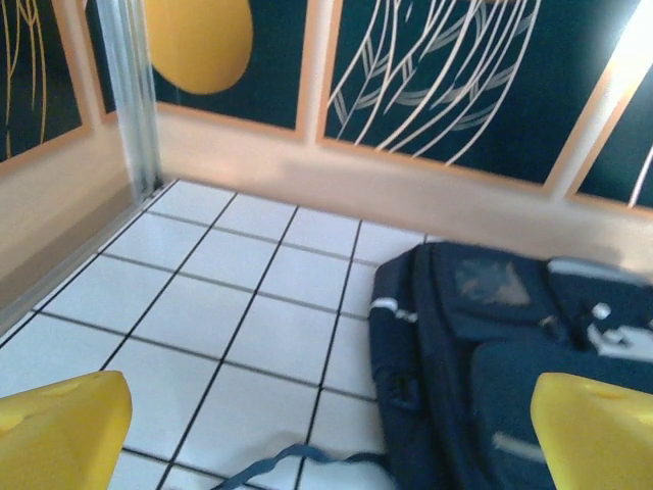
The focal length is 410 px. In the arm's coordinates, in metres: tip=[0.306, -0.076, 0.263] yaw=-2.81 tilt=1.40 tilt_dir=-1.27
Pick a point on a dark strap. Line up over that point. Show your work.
Dark strap: at (307, 451)
Spot straight below the gripper: below the image
Offset right in the image ≈ 0.024 m
Offset up in the image ≈ 0.111 m
Image right, in the arm's axes = (cos(yaw), sin(yaw)) = (cos(-2.81), sin(-2.81)) = (-0.946, -0.326)
Image up, in the arm's axes = (-sin(yaw), cos(yaw)) = (0.326, -0.946)
Move = offset right · image right + offset up · image up = 0.024 · (-0.946, -0.326) + 0.111 · (0.326, -0.946) = (0.013, -0.113) m
Target = tip + move = (0.306, -0.076) + (0.013, -0.113) = (0.319, -0.189) m
Length of the move = √(0.013² + (-0.113)²) = 0.114 m
Already lined up (within 0.02 m)? 0.114 ≥ 0.02, so no
